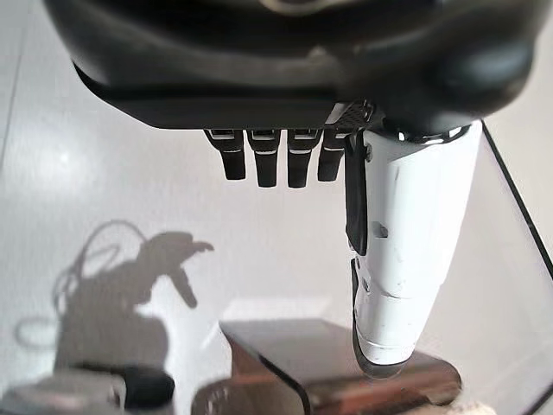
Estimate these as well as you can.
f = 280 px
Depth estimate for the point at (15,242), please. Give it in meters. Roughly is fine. I'd estimate 0.49 meters.
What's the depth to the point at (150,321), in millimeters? 549 millimeters, roughly.
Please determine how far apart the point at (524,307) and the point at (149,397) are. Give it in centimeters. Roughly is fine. About 141 centimeters apart.
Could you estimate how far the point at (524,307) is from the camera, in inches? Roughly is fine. I'd estimate 46 inches.
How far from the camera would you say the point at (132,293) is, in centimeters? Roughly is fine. Depth: 55 centimeters.
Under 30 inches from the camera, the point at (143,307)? yes
